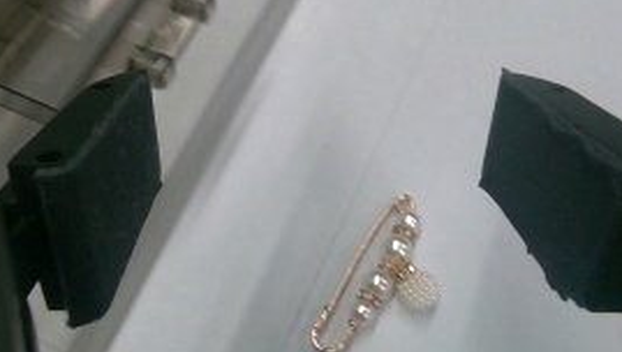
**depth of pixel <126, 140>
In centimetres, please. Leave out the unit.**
8.9

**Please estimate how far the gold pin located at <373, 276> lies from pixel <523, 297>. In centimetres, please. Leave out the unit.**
4.7

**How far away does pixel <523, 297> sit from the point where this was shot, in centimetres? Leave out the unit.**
16.0

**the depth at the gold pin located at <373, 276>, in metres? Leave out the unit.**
0.156

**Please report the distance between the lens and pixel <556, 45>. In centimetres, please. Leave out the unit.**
19.6

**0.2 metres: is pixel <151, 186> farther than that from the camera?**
no

